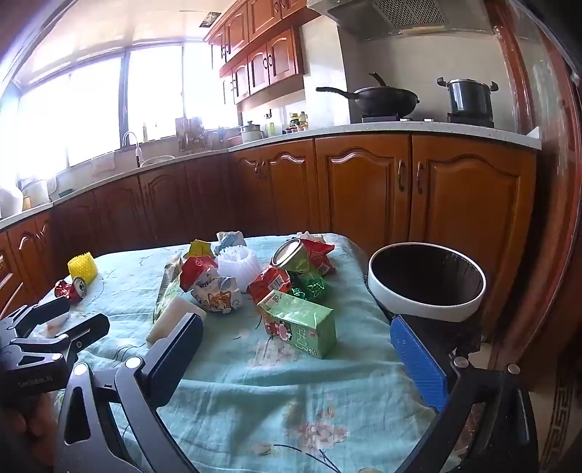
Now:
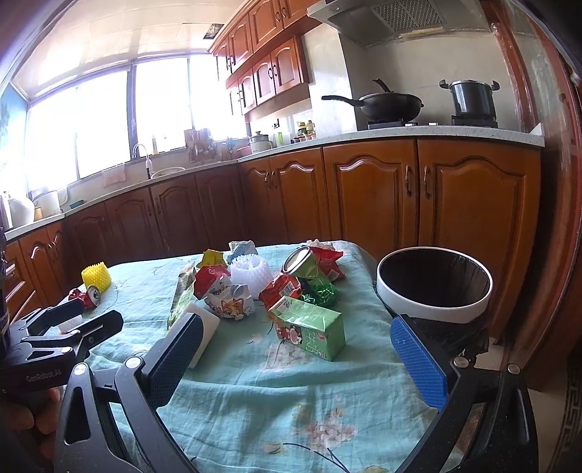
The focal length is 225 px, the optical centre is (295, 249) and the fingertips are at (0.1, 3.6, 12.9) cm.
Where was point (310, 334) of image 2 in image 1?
[300, 330]
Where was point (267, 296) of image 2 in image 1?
[256, 290]
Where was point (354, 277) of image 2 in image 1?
[345, 271]
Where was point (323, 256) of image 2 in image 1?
[313, 249]
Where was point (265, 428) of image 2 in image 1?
[255, 428]
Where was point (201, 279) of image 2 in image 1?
[188, 270]
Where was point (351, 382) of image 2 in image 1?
[343, 381]
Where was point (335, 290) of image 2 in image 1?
[325, 284]
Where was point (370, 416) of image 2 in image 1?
[363, 417]
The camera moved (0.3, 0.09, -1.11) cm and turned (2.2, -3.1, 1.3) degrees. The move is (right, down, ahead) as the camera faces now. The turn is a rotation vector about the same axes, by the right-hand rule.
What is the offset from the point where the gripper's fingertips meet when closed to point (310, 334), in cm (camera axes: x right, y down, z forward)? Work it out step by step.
Match in image 1: (300, 330)
Lens distortion: small
Corrected for the turn = (300, 330) rotated by (-2.2, 3.1, -1.3) degrees = (314, 340)
Parallax in y = 340 - 334 = 6 px, too small to triangulate
Depth by eye ≈ 21.7 cm
Right of the camera ≈ 1.5 cm
Down from the camera ≈ 8.6 cm
From the fingertips = (right, down, depth) - fingertips = (1.5, 8.6, 21.7) - (0.1, 3.6, 12.9) = (1.4, 5.0, 8.8) cm
If I closed now, would that point be between the fingertips? no
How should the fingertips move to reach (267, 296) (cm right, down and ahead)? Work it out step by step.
Match in image 1: (256, 290)
Lens distortion: small
Corrected for the turn = (256, 290) rotated by (-2.2, 3.1, -1.3) degrees = (269, 299)
Parallax in y = 299 - 296 = 3 px, too small to triangulate
Depth by eye ≈ 31.5 cm
Right of the camera ≈ -3.9 cm
Down from the camera ≈ 6.8 cm
From the fingertips = (right, down, depth) - fingertips = (-3.9, 6.8, 31.5) - (0.1, 3.6, 12.9) = (-4.0, 3.2, 18.6) cm
If I closed now, would that point be between the fingertips? no
